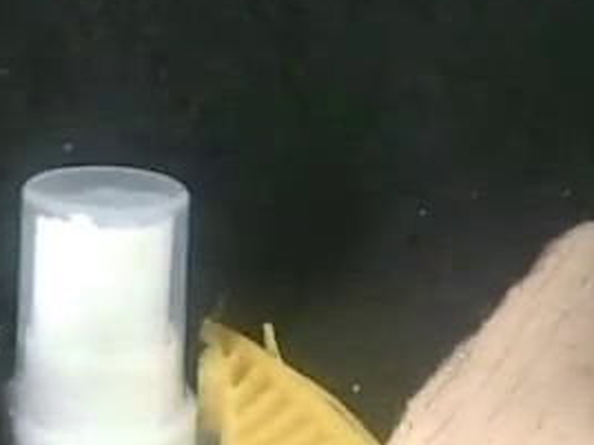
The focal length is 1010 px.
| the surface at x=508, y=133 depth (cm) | 13.0 |
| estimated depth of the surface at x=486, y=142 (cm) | 13.0 |
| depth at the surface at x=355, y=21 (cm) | 12.3 |
